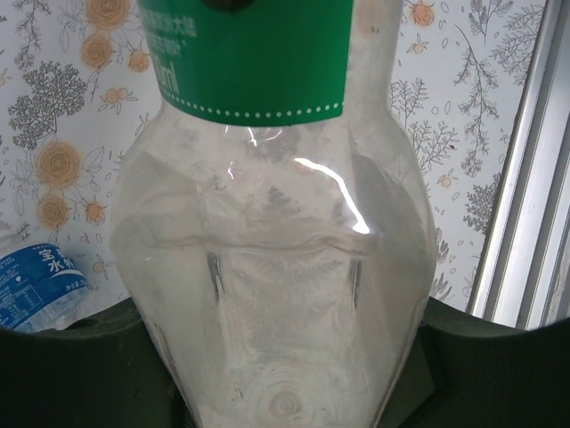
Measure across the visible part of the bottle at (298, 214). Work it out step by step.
Real size: about 27.5 cm
Opposite edges: (113, 214), (430, 214)
Apparent size = 430 - 113 = 317 px
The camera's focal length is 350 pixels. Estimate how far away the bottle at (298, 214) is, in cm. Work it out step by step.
Distance from the camera = focal length * real size / apparent size = 350 * 27.5 / 317 = 30.4 cm
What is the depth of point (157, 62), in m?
0.294
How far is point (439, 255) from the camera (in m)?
0.298
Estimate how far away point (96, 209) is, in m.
0.307
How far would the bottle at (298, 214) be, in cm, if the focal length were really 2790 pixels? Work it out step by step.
Distance from the camera = focal length * real size / apparent size = 2790 * 27.5 / 317 = 242.0 cm
